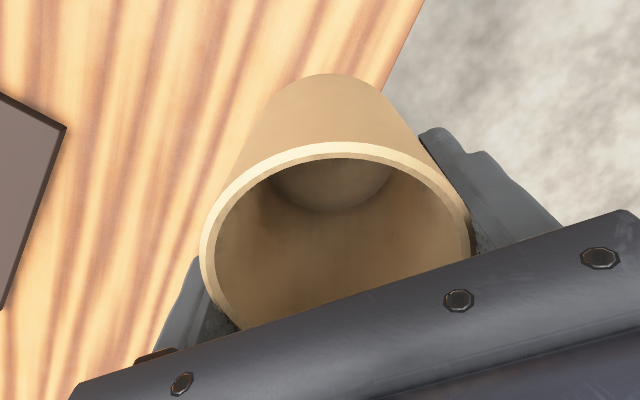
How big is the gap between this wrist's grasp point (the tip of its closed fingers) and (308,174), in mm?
31

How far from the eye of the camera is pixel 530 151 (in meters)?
1.205

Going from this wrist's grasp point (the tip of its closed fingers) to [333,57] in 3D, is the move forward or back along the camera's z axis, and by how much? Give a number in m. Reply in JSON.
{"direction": "forward", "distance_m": 0.191}

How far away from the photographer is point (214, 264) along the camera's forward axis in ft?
0.339

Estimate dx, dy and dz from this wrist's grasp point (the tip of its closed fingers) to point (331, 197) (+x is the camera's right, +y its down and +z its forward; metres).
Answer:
(0.000, 0.003, 0.034)

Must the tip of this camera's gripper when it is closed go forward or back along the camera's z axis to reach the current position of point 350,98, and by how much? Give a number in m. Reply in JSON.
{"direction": "back", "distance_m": 0.032}

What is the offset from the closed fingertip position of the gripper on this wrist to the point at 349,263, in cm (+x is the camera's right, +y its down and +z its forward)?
(0.6, 3.1, 0.1)

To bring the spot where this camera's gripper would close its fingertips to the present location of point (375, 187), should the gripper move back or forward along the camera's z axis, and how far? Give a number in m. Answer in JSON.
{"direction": "forward", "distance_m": 0.031}

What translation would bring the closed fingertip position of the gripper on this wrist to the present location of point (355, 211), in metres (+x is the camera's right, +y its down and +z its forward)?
(0.012, 0.010, 0.032)

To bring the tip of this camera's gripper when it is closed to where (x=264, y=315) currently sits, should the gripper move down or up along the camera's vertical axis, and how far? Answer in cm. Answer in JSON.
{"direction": "down", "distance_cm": 4.2}

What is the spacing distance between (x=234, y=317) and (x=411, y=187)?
8.4 cm

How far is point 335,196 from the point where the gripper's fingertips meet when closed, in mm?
34

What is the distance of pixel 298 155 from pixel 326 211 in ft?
0.355

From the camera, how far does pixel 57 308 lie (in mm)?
499

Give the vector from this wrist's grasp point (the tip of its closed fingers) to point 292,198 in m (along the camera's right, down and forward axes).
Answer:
(-0.020, 0.003, 0.034)

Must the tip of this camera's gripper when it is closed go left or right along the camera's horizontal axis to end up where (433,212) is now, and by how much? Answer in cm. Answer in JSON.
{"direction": "right", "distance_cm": 3.2}

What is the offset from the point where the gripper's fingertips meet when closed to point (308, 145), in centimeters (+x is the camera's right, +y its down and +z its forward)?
(-0.9, -0.8, -7.0)

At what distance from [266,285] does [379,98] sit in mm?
81

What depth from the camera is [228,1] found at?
0.324m

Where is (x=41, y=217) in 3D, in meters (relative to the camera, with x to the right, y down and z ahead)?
(-0.317, 0.020, 0.429)
